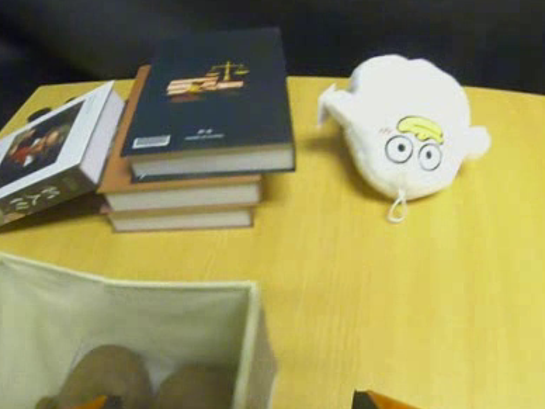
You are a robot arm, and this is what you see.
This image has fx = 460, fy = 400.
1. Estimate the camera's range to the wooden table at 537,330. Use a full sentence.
The distance between the lens and the wooden table at 537,330 is 38.0 cm.
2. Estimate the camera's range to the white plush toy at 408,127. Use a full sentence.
The distance between the lens and the white plush toy at 408,127 is 46.4 cm.
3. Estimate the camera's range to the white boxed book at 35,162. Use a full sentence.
The distance between the lens and the white boxed book at 35,162 is 47.1 cm.
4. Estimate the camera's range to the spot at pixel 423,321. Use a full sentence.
The distance between the lens and the spot at pixel 423,321 is 40.6 cm.
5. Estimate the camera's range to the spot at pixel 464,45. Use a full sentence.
The distance between the lens and the spot at pixel 464,45 is 71.4 cm.
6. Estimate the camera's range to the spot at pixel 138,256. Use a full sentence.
The distance between the lens and the spot at pixel 138,256 is 48.3 cm.
